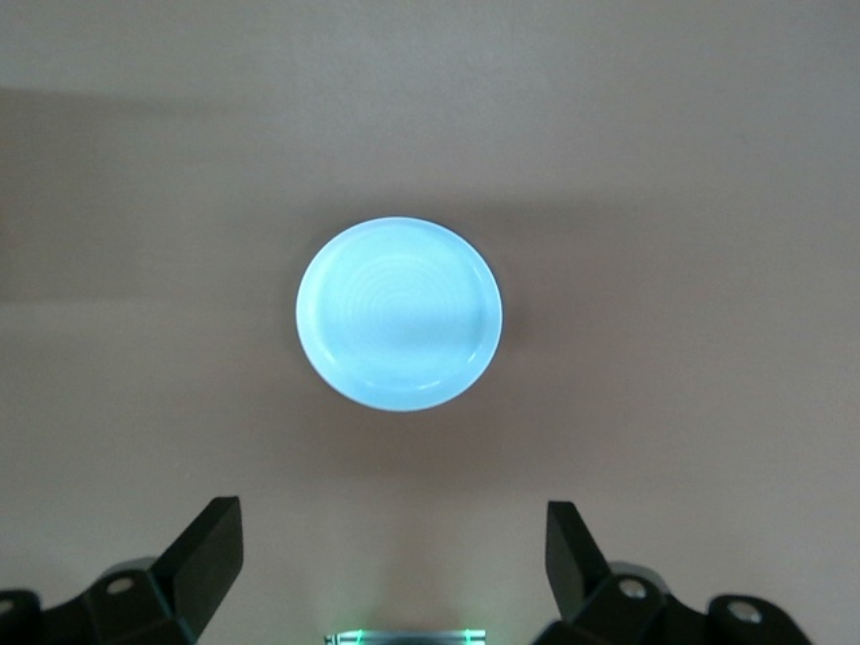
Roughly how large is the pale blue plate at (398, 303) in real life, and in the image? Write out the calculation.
Actual size ≈ 18.8 cm
Edge pixels: (296, 313), (501, 313)
Apparent size = 501 - 296 = 205 px
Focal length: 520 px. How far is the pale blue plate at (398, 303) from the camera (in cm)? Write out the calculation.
Depth = focal length · actual size / apparent size = 520 · 18.8 / 205 = 47.7 cm
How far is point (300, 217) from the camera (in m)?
0.452
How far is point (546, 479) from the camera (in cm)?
54.8
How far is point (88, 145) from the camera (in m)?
0.431
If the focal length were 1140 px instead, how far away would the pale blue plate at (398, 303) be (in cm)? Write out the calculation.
Depth = focal length · actual size / apparent size = 1140 · 18.8 / 205 = 104.5 cm
